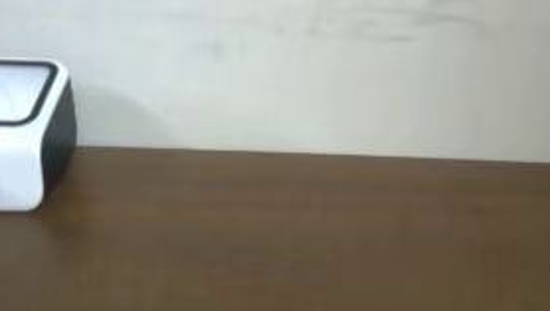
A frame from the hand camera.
Out of point x=8, y=10 and point x=347, y=278, closest to the camera is point x=347, y=278.
Measured point to point, point x=8, y=10 and point x=422, y=56 are 37.4 centimetres apart.
Between point x=422, y=56 and point x=444, y=298, the greater distance from the camera belongs to point x=422, y=56.
In camera coordinates, point x=218, y=199 has a depth of 54.7 centimetres.
The camera sees point x=456, y=92 at a depth of 60.5 centimetres.
In camera coordinates, point x=519, y=54 has a depth of 58.8 centimetres.
